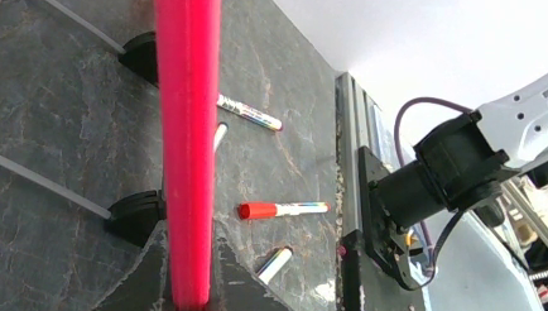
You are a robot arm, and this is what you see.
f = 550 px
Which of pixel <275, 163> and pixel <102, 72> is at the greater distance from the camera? Pixel <275, 163>.
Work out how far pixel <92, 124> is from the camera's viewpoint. 331 millimeters or so.
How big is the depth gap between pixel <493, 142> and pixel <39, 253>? By about 309 millimeters.
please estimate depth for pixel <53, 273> Somewhere near 251 millimeters.
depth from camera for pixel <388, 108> Looks like 937 millimeters.
